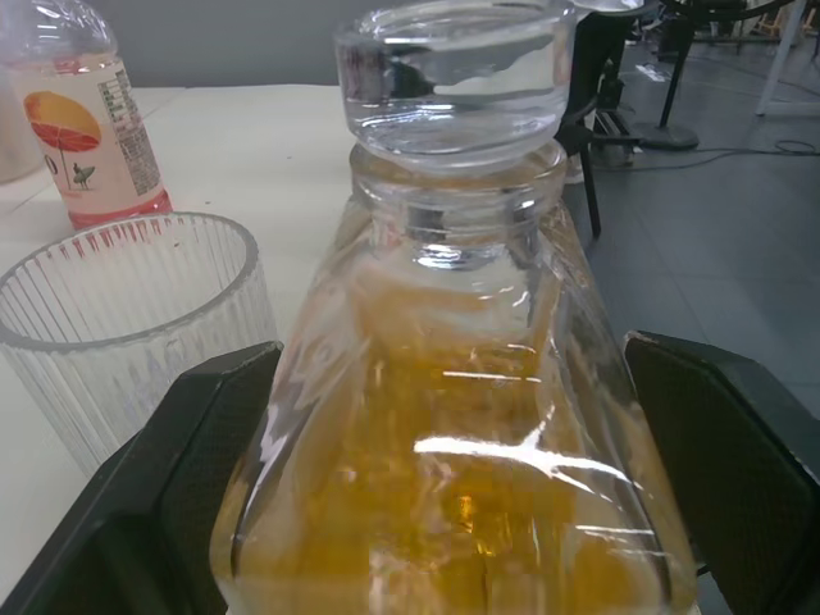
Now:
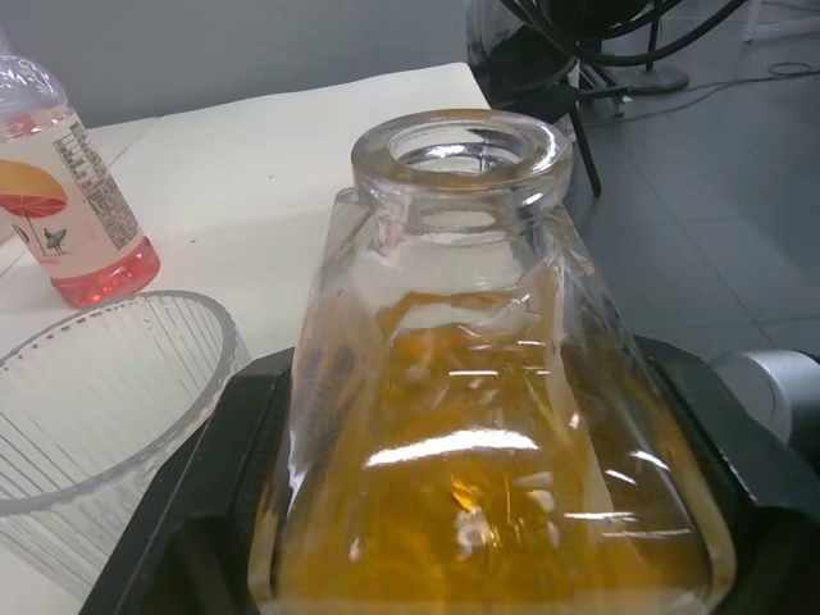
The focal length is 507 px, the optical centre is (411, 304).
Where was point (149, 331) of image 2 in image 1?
[173, 249]
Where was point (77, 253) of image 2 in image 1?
[100, 191]
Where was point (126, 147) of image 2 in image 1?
[153, 111]
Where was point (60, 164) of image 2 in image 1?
[101, 105]
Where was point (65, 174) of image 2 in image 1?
[104, 116]
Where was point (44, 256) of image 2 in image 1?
[68, 190]
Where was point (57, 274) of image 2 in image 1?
[76, 209]
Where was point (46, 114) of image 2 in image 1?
[96, 58]
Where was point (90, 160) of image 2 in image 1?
[128, 107]
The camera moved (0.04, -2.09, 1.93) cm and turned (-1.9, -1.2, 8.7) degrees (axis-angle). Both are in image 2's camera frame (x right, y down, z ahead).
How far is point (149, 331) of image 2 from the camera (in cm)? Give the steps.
Same point in image 1: (173, 249)
Lens distortion: small
Without the rotation = (173, 249) rotated by (1.9, 1.2, -8.7) degrees = (178, 268)
Parallax in y = 268 - 331 = -63 px
Pixels from centre = 268 - 304 = -36 px
Depth = (focal length * move down - pixels from centre * move ahead) / parallax = (507 * (-2.09) - (-36) * 1.93) / (-63) = (-1059.63 - (-69.48)) / (-63) = -990.15 / (-63) = 15.7 cm
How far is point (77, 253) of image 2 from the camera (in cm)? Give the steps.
Same point in image 1: (100, 191)
Lens distortion: small
Without the rotation = (100, 191) rotated by (1.9, 1.2, -8.7) degrees = (98, 222)
Parallax in y = 222 - 253 = -31 px
Pixels from centre = 222 - 304 = -82 px
Depth = (focal length * move down - pixels from centre * move ahead) / parallax = (507 * (-2.09) - (-82) * 1.93) / (-31) = (-1059.63 - (-158.26)) / (-31) = -901.37 / (-31) = 29.1 cm
